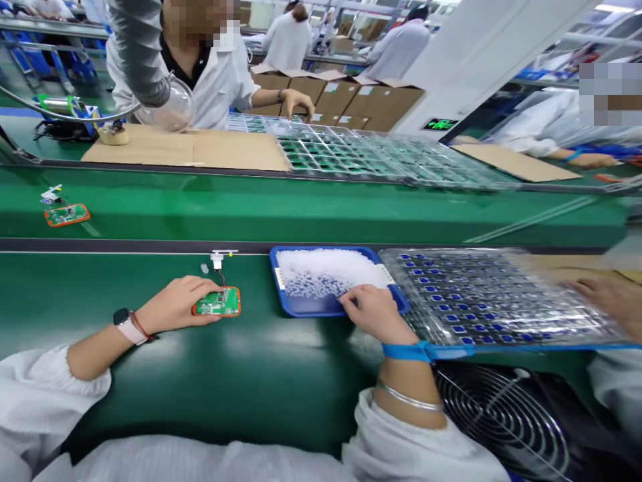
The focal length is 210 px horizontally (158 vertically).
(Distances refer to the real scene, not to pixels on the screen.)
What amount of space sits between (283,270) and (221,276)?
0.389ft

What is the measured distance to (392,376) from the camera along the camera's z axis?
31.9 centimetres

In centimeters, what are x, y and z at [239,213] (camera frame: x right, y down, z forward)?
(-31.9, -15.6, 84.5)

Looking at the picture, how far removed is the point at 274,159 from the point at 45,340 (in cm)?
91.4

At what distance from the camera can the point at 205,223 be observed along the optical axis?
0.828 m

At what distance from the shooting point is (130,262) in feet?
1.130

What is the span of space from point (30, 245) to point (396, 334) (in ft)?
2.347

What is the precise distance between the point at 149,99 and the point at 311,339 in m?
0.697

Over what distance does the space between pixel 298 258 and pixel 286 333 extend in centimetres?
17.4

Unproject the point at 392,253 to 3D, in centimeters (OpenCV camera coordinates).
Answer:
(12.8, 3.2, 52.5)

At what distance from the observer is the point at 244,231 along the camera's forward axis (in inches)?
38.65

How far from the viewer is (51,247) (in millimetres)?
266

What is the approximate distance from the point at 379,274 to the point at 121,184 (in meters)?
0.820

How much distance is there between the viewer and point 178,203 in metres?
0.705

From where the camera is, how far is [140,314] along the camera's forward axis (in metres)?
0.210

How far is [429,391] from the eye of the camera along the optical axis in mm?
318

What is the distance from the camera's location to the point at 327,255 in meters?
0.469

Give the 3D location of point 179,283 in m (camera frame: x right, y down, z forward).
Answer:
(-0.201, 0.089, 0.267)
